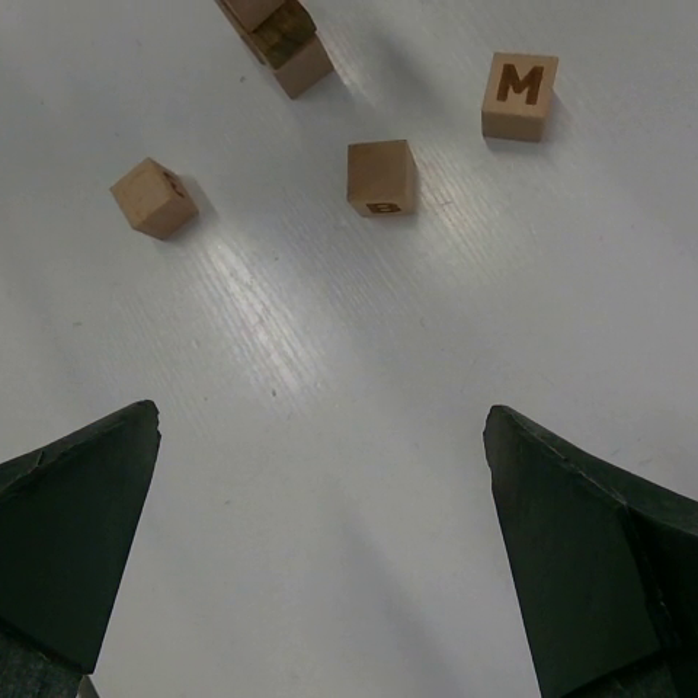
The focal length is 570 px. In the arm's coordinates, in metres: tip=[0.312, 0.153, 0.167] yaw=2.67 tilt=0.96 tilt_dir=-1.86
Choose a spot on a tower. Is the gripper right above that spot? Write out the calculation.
Tower: pixel (279, 37)
Where the gripper would land: (408, 400)
Error right in the picture ≈ -0.055 m
Error up in the picture ≈ 0.178 m
Picture right, in the arm's axes = (cos(yaw), sin(yaw)) = (cos(2.67), sin(2.67)) = (-0.891, 0.454)
Picture up, in the arm's axes = (-sin(yaw), cos(yaw)) = (-0.454, -0.891)
Move = error right × picture right + error up × picture up = -0.055 × (-0.891, 0.454) + 0.178 × (-0.454, -0.891) = (-0.032, -0.184) m
Target = tip + move = (0.312, 0.153) + (-0.032, -0.184) = (0.280, -0.031) m
Length of the move = √((-0.032)² + (-0.184)²) = 0.187 m
Lined up (within 0.02 m)? 0.187 ≥ 0.02, so no
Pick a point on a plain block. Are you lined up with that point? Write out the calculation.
Plain block: pixel (154, 199)
Where the gripper would land: (408, 400)
Error right in the picture ≈ -0.132 m
Error up in the picture ≈ 0.108 m
Picture right, in the arm's axes = (cos(yaw), sin(yaw)) = (cos(2.67), sin(2.67)) = (-0.891, 0.454)
Picture up, in the arm's axes = (-sin(yaw), cos(yaw)) = (-0.454, -0.891)
Move = error right × picture right + error up × picture up = -0.132 × (-0.891, 0.454) + 0.108 × (-0.454, -0.891) = (0.069, -0.156) m
Target = tip + move = (0.312, 0.153) + (0.069, -0.156) = (0.381, -0.003) m
Length of the move = √(0.069² + (-0.156)²) = 0.171 m
Lined up (within 0.02 m)? 0.171 ≥ 0.02, so no
